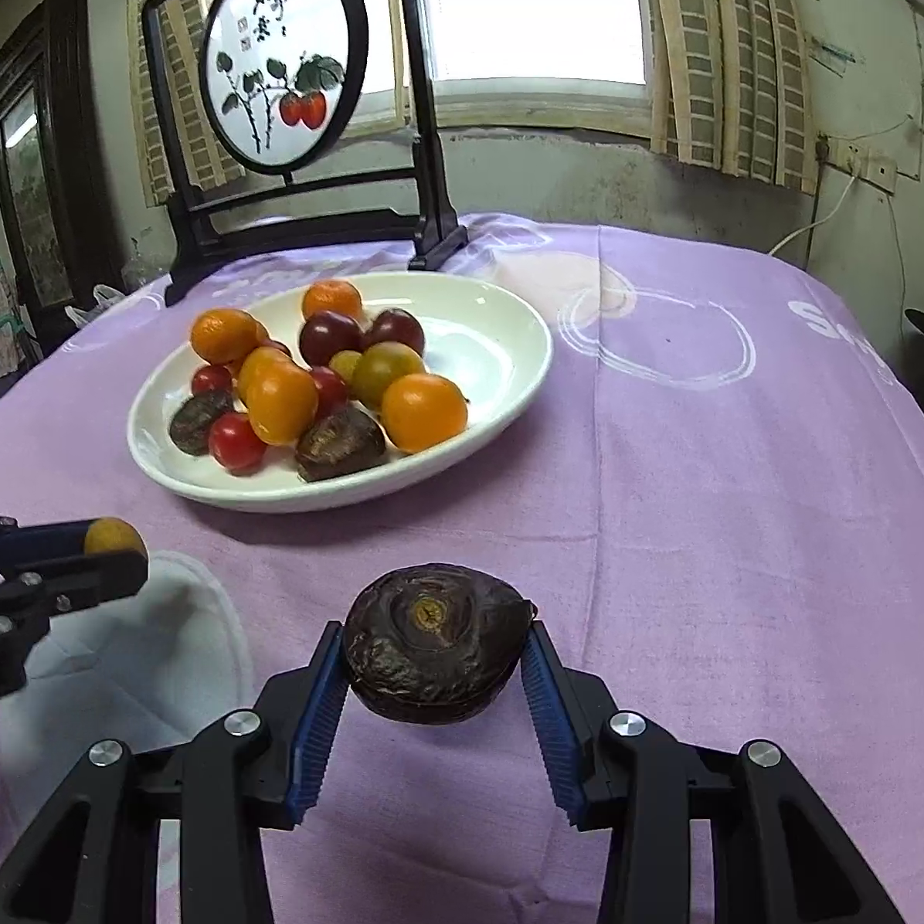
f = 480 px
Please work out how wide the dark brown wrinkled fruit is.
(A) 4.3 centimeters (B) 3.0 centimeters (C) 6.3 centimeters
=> (A) 4.3 centimeters
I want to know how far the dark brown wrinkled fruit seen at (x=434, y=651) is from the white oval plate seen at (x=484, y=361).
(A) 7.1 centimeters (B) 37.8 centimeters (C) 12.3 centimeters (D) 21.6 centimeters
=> (D) 21.6 centimeters
